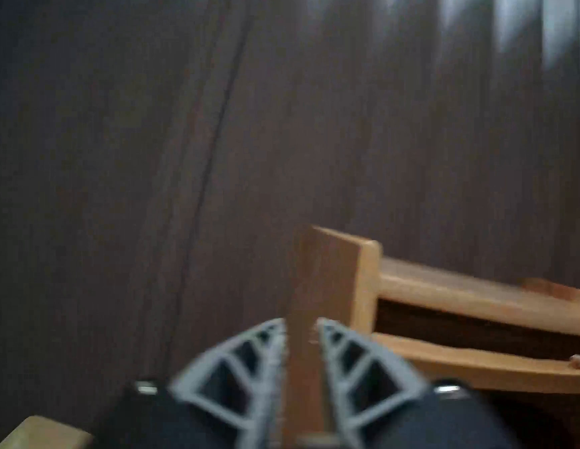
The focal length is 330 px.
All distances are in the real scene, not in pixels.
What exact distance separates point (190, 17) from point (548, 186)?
1.383 meters

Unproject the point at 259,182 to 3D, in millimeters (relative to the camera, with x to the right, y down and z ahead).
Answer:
(-99, -136, 1044)

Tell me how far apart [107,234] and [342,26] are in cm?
104.1

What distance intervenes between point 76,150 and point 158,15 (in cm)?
50.9

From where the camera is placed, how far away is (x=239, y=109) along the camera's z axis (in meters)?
1.039

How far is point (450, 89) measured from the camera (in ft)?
3.624

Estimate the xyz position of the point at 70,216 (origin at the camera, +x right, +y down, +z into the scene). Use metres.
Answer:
(-0.691, -0.029, 0.987)

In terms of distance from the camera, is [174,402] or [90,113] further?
[90,113]

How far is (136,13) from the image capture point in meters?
0.993

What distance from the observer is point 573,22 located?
1.124 m

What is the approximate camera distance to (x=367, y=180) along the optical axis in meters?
1.080

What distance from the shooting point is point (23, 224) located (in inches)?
38.40

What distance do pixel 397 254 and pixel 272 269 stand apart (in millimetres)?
420

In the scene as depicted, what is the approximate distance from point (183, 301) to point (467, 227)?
3.200 feet

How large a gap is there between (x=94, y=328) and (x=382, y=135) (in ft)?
3.728

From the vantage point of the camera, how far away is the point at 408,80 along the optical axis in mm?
1101

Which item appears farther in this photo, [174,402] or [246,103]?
[246,103]

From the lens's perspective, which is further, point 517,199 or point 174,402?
point 517,199

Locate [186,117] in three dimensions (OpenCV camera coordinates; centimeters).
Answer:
(-32.3, -33.4, 100.5)

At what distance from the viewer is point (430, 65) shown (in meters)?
1.110

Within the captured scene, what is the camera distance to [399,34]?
3.618ft
